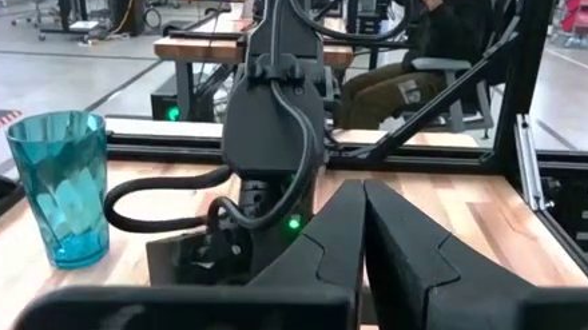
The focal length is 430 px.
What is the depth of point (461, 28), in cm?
195.3
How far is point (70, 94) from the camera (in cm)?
372.0
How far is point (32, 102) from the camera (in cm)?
350.6
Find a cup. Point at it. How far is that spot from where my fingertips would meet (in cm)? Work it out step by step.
Where the fingertips would meet: pixel (366, 201), depth ≈ 11.0 cm
Cup: pixel (72, 227), depth ≈ 46.3 cm
Forward = object depth − fingertip depth = 46.3 − 11.0 = 35.3 cm
Right of the fingertips ≈ -28.4 cm
Down from the fingertips ≈ 9.1 cm
Total distance = √(forward² + right² + down²) = √(35.3² + (-28.4)² + 9.1²) = 46.2 cm
